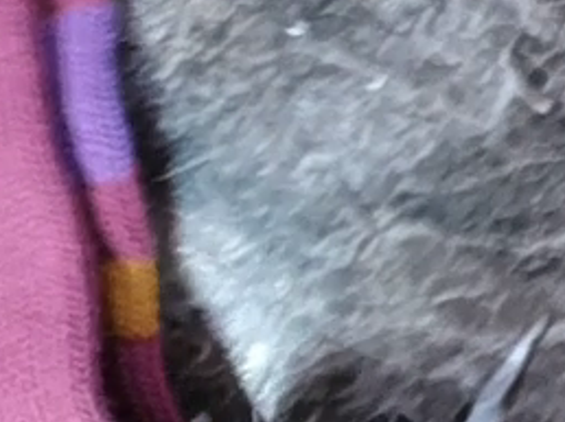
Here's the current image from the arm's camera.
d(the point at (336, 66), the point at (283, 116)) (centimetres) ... 0.9
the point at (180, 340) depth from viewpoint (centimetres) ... 9.9
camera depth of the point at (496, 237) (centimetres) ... 8.7
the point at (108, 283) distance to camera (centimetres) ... 9.6
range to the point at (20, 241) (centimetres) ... 9.4
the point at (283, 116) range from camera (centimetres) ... 9.2
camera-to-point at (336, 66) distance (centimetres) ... 8.9
